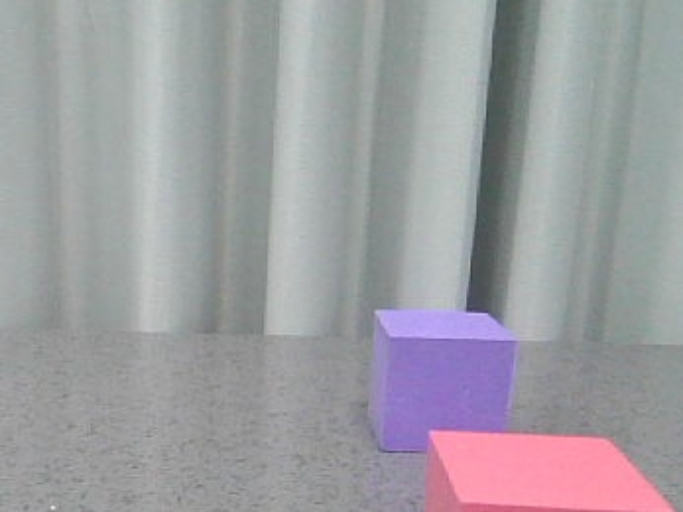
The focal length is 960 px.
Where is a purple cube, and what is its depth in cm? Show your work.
Pixel: (443, 365)
Endpoints: (373, 378), (511, 384)
Apparent size = sqrt((511 - 373)^2 + (384 - 378)^2) = 138 px
Real size ≈ 6.6 cm
Distance = focal length * real size / apparent size = 960 * 6.6 / 138 = 45.9 cm
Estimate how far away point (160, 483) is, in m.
0.439
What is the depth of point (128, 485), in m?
0.436
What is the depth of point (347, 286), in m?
0.724
